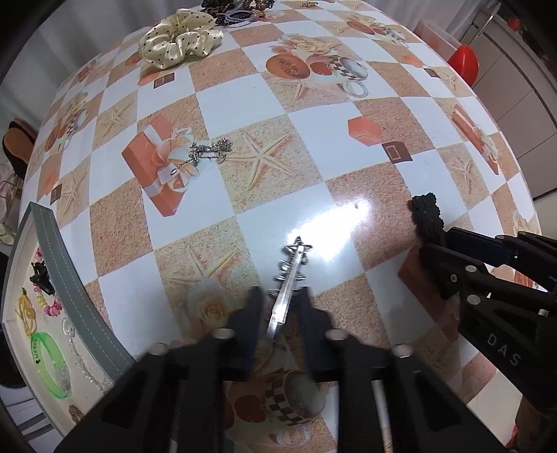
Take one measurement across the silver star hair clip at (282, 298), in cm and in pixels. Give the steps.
True size ≈ 6.4 cm
Endpoints: (269, 337), (302, 242)
Apparent size = √((302 − 269)² + (337 − 242)²) = 101 px
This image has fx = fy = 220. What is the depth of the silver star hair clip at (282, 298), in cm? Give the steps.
Distance = focal length × true size / apparent size = 220 × 6.4 / 101 = 13.9 cm
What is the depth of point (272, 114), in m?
0.15
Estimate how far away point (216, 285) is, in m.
0.13
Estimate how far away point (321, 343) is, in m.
0.08
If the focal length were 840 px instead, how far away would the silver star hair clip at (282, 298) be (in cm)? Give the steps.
Distance = focal length × true size / apparent size = 840 × 6.4 / 101 = 53.2 cm
